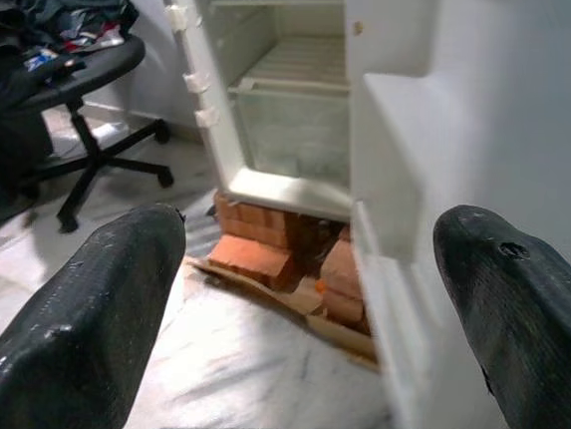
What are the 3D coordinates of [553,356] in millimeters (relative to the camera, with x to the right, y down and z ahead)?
(41, 22, 62)

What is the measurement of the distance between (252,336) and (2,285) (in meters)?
0.77

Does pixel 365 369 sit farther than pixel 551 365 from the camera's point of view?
Yes

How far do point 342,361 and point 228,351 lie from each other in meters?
0.26

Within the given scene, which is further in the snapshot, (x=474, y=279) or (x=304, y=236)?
(x=304, y=236)

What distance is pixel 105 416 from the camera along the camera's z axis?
0.07 m

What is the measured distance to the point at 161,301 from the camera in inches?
3.43

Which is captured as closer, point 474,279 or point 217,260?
point 474,279

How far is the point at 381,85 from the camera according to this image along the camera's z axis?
477 mm

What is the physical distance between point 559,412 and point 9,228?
5.238 feet

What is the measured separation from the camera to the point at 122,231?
0.253ft

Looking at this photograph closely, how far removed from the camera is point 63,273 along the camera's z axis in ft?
0.22

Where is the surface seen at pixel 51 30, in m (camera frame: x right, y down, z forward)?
(-0.626, -0.492, 1.059)

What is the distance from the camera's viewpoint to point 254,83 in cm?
83.9

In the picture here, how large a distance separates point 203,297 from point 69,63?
70.6 centimetres

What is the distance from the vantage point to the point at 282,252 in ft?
3.36

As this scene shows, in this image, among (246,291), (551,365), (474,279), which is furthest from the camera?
(246,291)

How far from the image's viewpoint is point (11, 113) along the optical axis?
98.1cm

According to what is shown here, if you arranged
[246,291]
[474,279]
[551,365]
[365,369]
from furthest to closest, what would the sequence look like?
[246,291], [365,369], [474,279], [551,365]

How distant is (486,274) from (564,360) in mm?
21

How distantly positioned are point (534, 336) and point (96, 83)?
1.21 m

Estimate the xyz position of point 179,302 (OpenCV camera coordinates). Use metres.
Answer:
(-0.269, 0.225, 1.032)

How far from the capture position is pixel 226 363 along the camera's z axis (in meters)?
0.90
